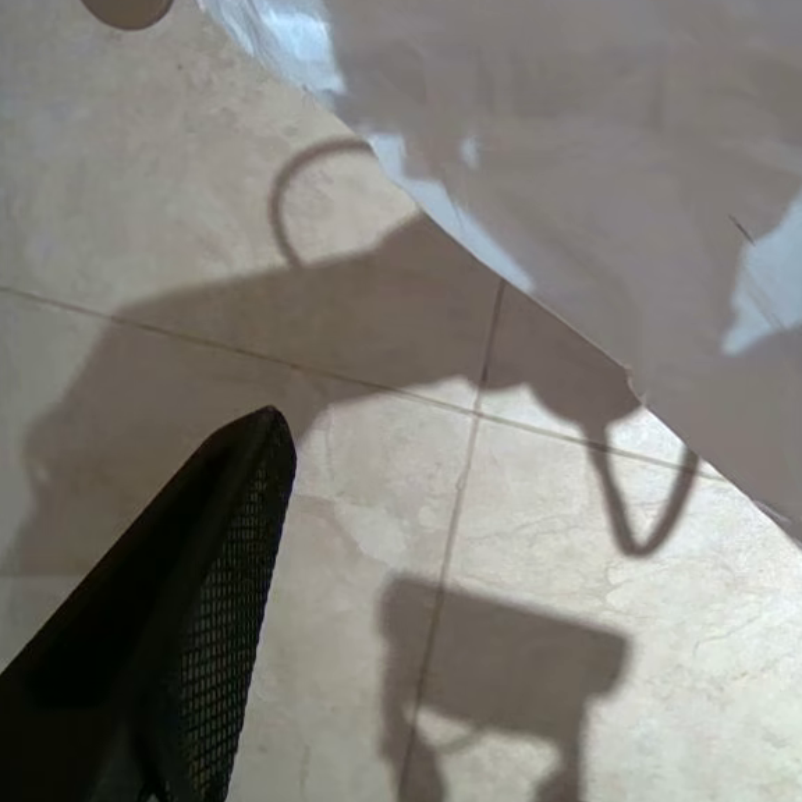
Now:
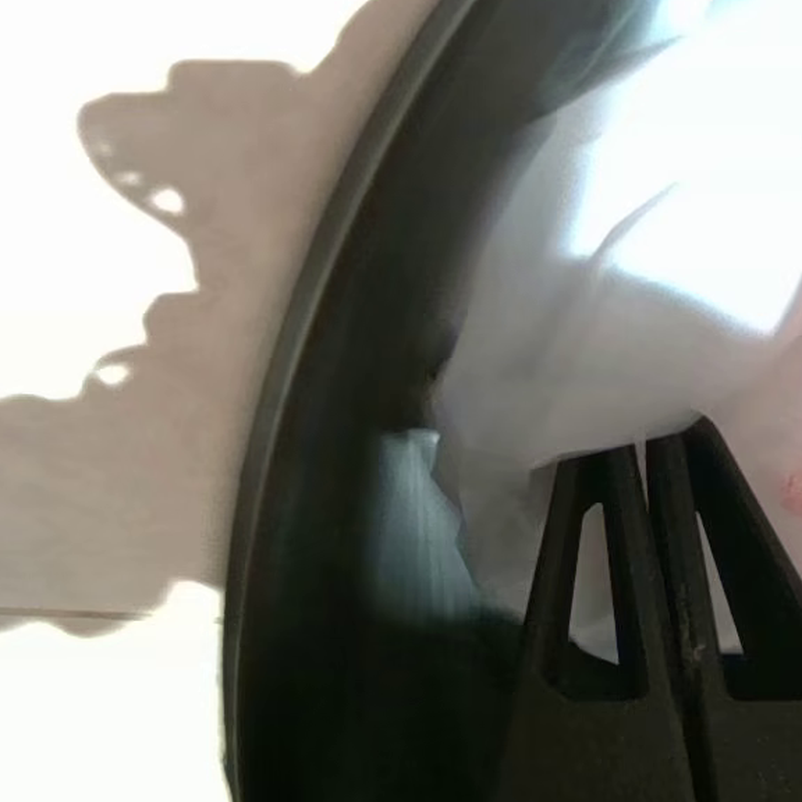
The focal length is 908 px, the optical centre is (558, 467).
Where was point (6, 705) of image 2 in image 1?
[526, 518]
